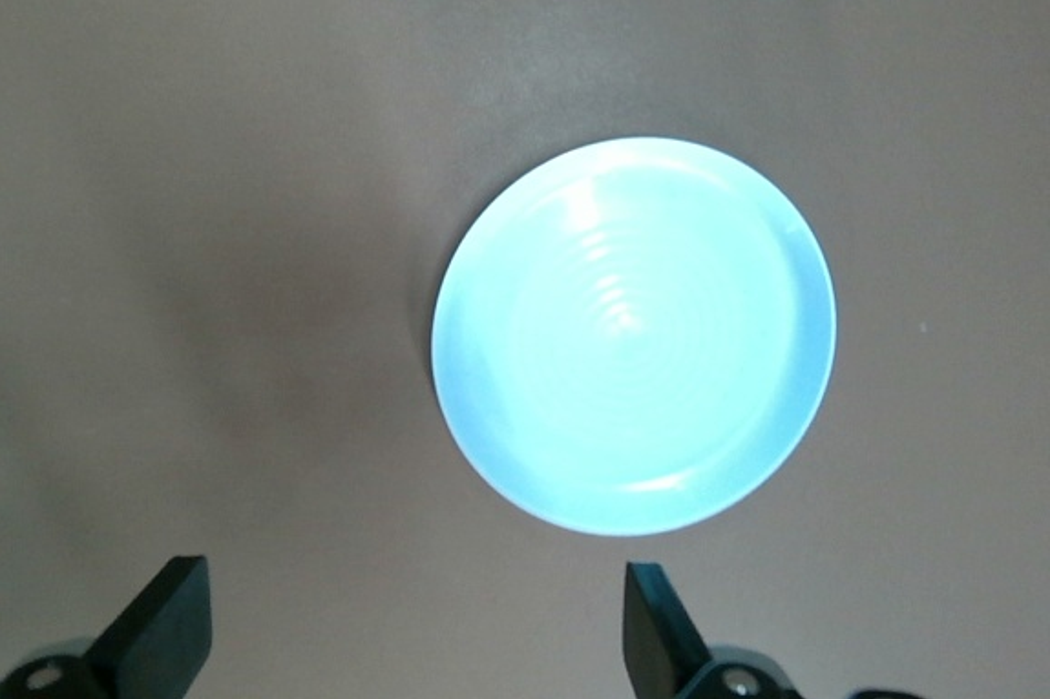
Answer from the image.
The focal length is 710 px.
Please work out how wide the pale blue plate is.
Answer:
In reality, the pale blue plate is 18.7 centimetres wide.
